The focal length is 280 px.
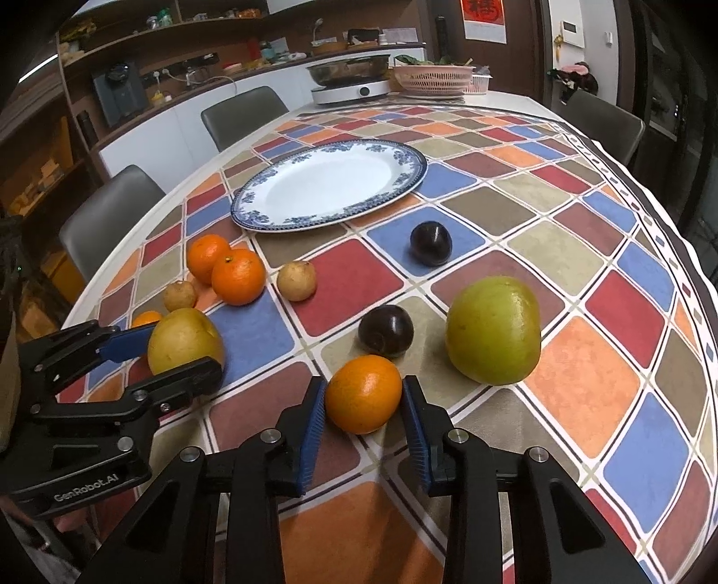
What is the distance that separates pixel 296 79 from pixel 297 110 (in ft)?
3.88

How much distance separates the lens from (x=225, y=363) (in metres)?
0.16

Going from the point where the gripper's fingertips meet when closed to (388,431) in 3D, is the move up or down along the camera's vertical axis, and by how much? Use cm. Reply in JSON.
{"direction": "down", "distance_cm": 2.0}

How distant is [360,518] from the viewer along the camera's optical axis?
95 millimetres

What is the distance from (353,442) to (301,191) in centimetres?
25.5

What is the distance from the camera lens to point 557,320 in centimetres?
13.8

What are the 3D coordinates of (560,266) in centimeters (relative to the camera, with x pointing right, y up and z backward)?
(14.4, 3.2, -16.4)

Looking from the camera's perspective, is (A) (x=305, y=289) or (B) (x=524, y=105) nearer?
(A) (x=305, y=289)

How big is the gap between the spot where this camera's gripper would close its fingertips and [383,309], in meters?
0.04

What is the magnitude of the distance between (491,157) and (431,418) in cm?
33.8

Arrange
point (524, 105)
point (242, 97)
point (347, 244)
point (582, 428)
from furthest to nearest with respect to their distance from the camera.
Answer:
1. point (242, 97)
2. point (524, 105)
3. point (347, 244)
4. point (582, 428)

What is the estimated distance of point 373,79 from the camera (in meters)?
0.60

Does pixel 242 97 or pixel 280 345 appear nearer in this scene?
pixel 280 345

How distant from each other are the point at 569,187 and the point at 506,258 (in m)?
0.18

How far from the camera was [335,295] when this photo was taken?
176 mm

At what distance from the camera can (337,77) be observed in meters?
0.59

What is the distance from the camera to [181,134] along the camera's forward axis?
0.80 meters

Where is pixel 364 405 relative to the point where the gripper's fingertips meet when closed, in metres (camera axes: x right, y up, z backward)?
(-0.001, 0.000, 0.029)

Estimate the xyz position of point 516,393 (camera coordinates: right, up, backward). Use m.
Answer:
(0.076, -0.042, -0.118)

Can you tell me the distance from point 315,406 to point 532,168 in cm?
35.5

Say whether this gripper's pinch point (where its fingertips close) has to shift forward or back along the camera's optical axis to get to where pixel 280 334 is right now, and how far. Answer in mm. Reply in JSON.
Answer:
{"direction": "forward", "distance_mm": 34}

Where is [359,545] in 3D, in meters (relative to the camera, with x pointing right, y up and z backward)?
(-0.002, -0.100, -0.086)

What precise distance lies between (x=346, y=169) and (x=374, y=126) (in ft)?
0.72

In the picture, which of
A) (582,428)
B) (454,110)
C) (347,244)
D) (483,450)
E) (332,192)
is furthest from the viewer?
(454,110)

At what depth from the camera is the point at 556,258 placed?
0.554 feet

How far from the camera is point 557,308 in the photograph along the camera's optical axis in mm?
143

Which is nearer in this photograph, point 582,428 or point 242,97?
point 582,428
